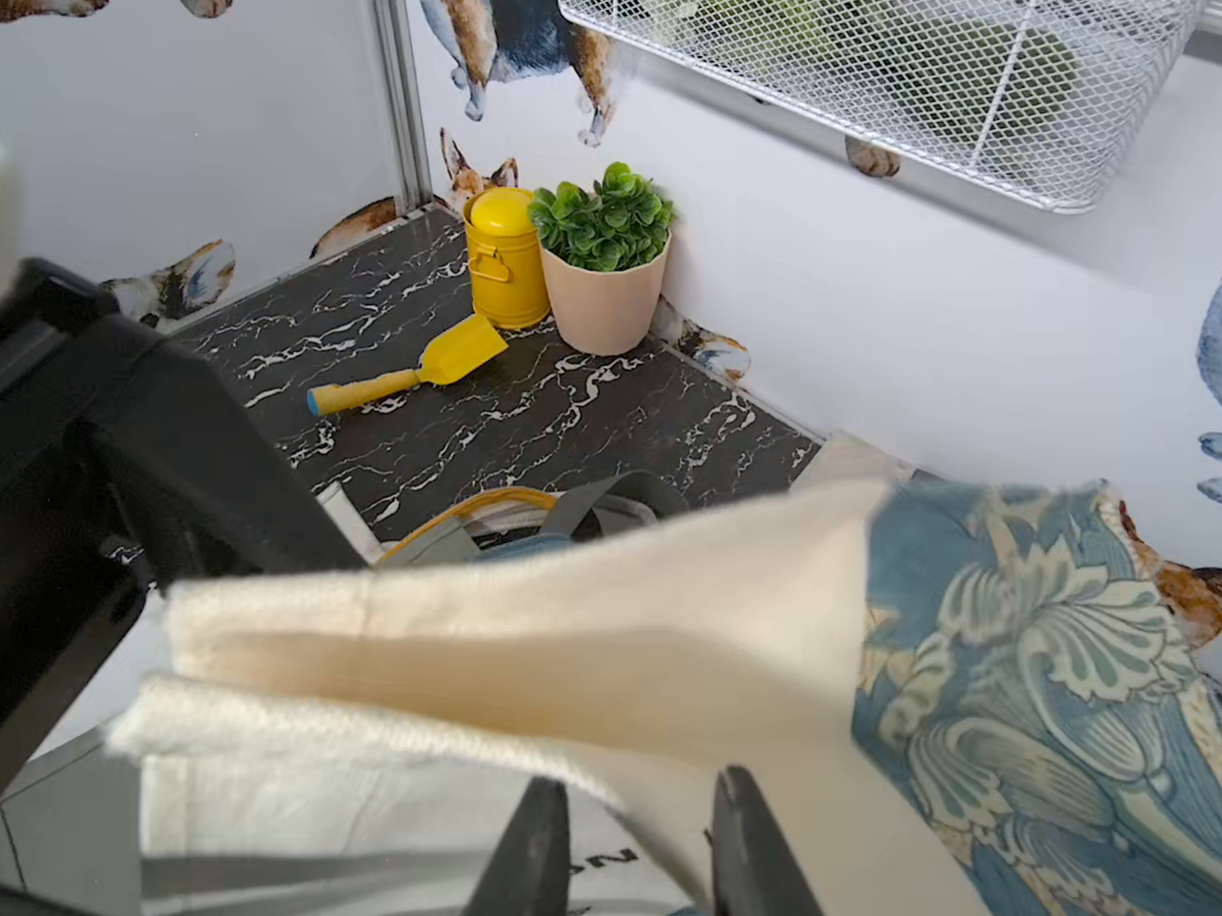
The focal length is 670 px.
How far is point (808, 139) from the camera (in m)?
0.566
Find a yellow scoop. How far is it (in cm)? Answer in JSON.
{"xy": [469, 345], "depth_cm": 71.3}
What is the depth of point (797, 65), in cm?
41.6
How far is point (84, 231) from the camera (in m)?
0.678
